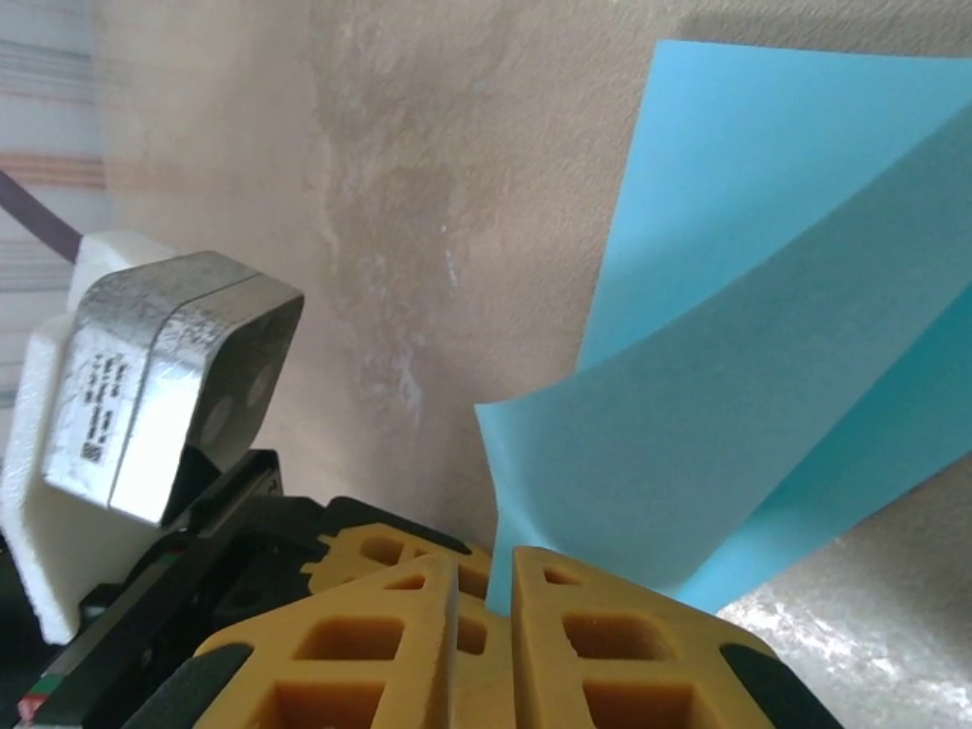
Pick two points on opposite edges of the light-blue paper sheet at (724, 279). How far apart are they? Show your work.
Actual span: about 9.7 cm
Endpoints: (724, 44), (724, 605)
Span in pixels = 605 - 44 = 561 px
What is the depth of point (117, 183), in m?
0.54
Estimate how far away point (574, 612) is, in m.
0.07
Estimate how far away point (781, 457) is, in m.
0.09
